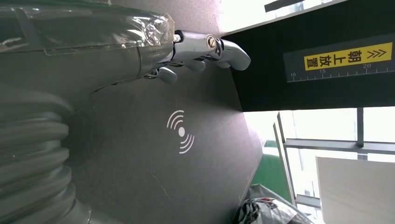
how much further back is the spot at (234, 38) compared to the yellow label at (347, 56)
I'd say 6.8 centimetres.

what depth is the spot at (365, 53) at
The spot at (365, 53) sits about 24.4 centimetres away.

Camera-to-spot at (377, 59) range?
It's 24.1 centimetres away.

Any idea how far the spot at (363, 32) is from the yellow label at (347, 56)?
About 2.9 centimetres, straight-line.

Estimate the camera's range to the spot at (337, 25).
Estimated at 24.5 centimetres.

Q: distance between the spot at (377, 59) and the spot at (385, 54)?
0.8 centimetres or so.

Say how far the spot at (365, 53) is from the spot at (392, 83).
It comes to 5.2 centimetres.

